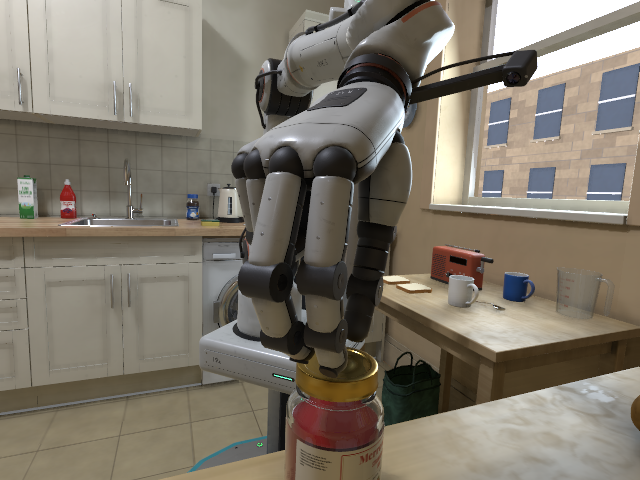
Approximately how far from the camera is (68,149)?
84.86 inches

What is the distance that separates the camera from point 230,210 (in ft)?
7.447

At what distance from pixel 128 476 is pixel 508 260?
1.768m

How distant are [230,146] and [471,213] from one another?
1609 mm

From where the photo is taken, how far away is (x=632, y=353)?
1166mm

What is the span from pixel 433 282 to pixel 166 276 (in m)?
1.319

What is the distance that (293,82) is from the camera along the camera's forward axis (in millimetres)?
612

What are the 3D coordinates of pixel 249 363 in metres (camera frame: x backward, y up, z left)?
(-0.746, -0.251, 0.144)

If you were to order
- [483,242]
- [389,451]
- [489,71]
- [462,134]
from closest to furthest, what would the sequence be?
[489,71], [389,451], [483,242], [462,134]

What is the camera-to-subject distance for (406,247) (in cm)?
227.4

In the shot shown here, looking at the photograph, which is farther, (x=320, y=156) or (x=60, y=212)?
(x=60, y=212)

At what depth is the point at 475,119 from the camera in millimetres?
2014

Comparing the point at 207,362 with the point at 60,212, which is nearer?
the point at 207,362

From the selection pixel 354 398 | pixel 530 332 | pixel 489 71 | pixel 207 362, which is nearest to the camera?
pixel 354 398

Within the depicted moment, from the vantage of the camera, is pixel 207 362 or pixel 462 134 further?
pixel 462 134

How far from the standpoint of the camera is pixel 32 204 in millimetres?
2003

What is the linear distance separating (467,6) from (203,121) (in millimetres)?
1690

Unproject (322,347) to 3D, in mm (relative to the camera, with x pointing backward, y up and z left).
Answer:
(-214, -63, -1)

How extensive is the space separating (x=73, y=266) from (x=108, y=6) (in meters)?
1.329

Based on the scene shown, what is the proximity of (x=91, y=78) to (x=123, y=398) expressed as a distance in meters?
1.675

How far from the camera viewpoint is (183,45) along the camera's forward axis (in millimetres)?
2031

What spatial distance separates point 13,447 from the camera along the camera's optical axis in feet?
5.050

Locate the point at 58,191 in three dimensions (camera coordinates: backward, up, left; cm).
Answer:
(-216.3, 28.6, 154.4)
